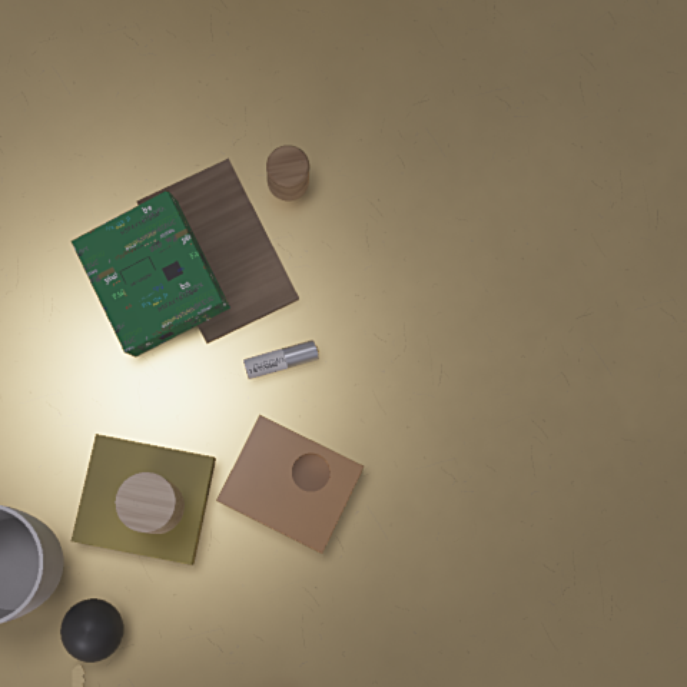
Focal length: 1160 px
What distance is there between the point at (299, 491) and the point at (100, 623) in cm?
15
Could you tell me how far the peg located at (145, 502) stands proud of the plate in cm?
6
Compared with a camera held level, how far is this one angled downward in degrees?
79
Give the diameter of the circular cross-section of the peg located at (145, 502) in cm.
4
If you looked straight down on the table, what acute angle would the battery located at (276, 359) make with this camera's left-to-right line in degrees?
17
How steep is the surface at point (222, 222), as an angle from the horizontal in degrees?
0
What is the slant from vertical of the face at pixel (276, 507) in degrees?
90
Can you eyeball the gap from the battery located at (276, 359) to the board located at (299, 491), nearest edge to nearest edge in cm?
3
